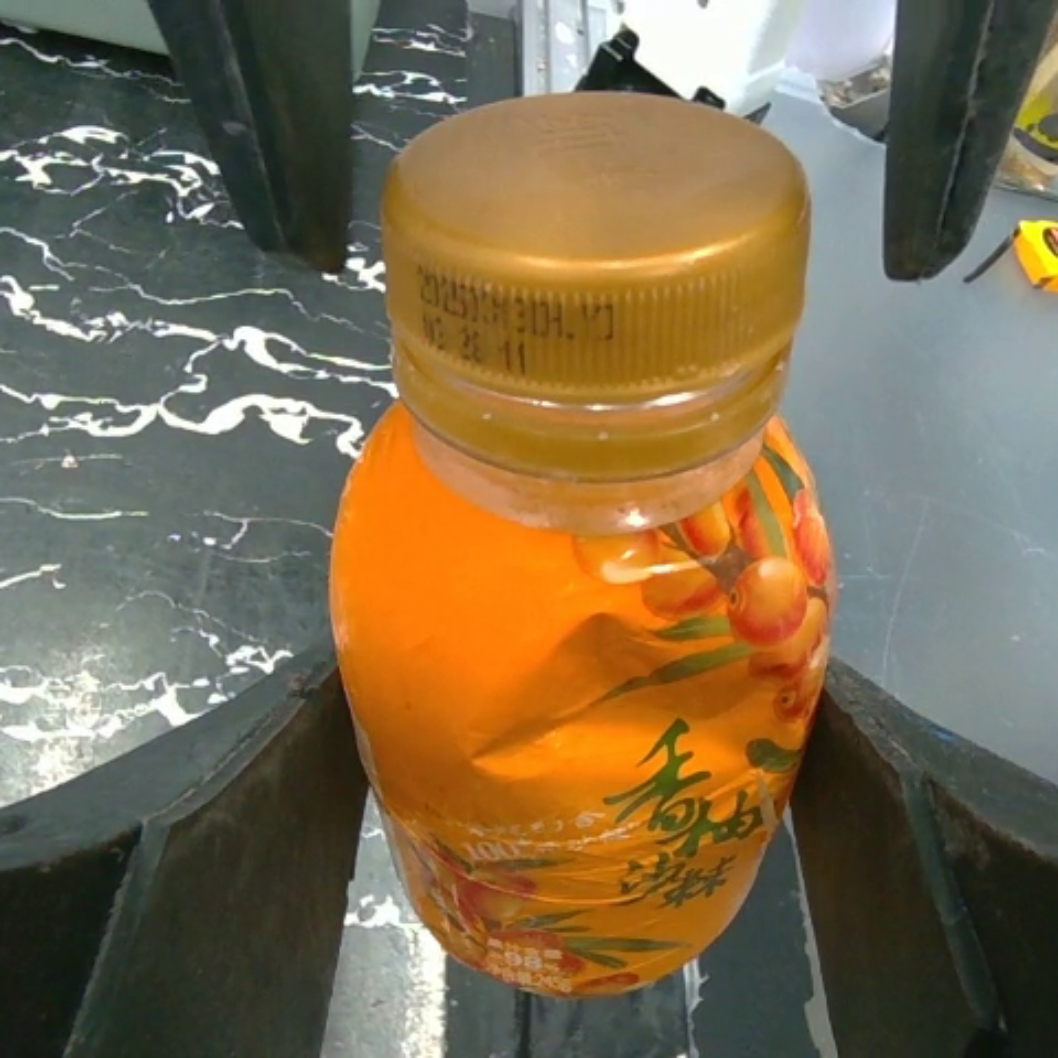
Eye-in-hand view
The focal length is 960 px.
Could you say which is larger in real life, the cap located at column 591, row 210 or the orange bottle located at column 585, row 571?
orange bottle

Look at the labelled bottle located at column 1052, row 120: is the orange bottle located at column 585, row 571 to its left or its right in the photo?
left

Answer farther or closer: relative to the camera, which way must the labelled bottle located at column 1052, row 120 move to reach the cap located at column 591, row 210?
closer

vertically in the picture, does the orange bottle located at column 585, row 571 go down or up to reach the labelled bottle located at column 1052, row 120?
up

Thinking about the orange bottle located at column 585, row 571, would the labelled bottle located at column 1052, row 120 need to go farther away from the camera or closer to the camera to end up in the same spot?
closer

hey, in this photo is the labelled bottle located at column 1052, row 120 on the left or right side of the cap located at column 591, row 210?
right

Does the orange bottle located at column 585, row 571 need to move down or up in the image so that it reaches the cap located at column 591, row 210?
up

